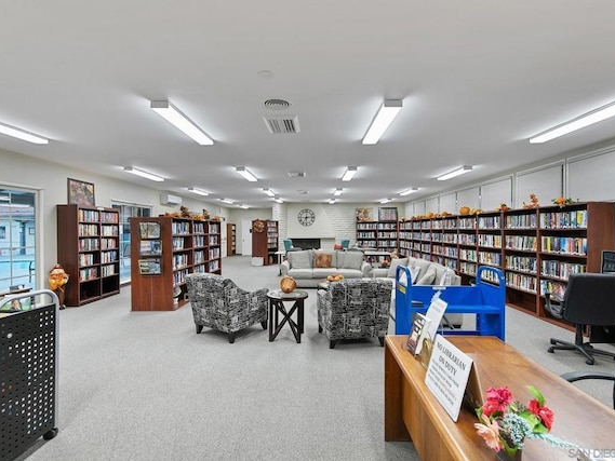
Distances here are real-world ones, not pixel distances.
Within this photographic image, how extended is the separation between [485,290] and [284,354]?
2244 mm

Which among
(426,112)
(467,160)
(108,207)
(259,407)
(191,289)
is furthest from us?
(108,207)

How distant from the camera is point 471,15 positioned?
196 cm

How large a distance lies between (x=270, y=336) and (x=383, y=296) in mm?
1526

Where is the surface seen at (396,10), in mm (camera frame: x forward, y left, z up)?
(1918, -529, 1316)

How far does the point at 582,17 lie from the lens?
198cm

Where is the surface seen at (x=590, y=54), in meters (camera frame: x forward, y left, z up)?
(2.39, -2.11, 1.31)

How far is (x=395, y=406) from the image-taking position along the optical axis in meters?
2.19

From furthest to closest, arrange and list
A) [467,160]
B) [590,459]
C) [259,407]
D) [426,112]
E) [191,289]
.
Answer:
[467,160] → [191,289] → [426,112] → [259,407] → [590,459]

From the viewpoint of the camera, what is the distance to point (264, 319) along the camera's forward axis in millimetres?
4593

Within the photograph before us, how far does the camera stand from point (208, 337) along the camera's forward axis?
436cm

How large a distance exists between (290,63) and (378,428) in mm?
2849

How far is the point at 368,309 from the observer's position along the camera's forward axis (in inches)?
152

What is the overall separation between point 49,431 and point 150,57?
280 cm

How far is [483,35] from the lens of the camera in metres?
2.16

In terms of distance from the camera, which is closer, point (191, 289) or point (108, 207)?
point (191, 289)

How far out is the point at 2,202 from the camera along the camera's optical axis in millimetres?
5280

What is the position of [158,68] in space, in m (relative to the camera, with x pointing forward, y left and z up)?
(2.60, 1.20, 1.31)

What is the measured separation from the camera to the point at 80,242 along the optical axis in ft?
20.7

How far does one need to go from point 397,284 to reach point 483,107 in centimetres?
211

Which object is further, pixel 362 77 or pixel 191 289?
pixel 191 289

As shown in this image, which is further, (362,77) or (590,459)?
(362,77)

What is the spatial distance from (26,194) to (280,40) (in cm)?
599
